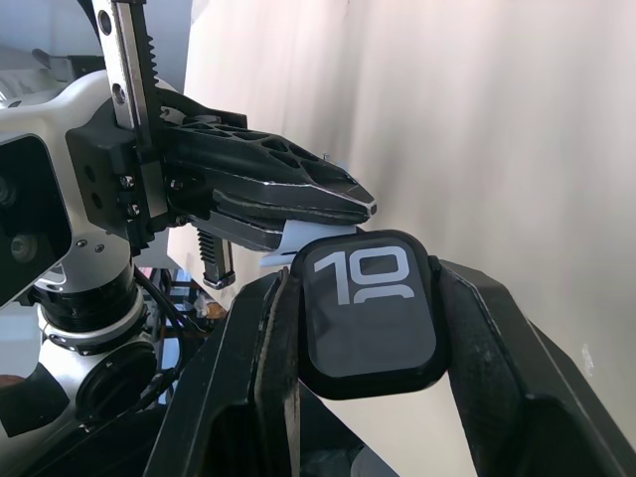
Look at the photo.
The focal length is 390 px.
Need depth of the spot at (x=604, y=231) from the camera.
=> 10.6cm.
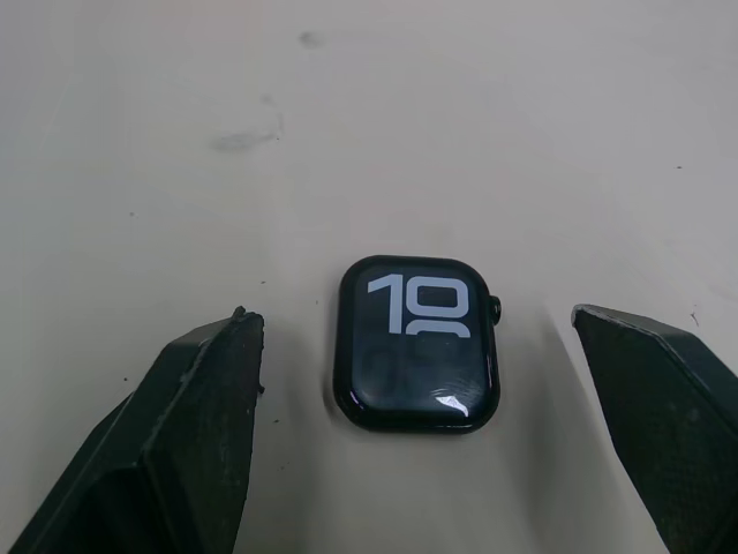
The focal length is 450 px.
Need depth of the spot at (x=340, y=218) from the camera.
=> 12.1cm.
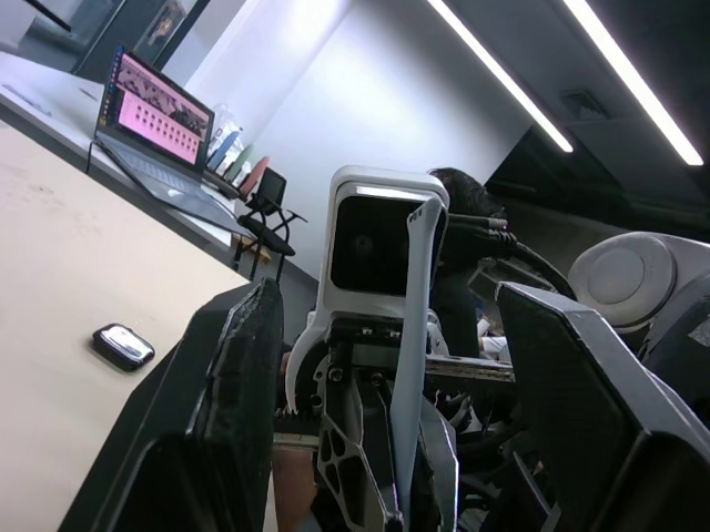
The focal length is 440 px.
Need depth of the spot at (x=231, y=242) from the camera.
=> 108.7cm.
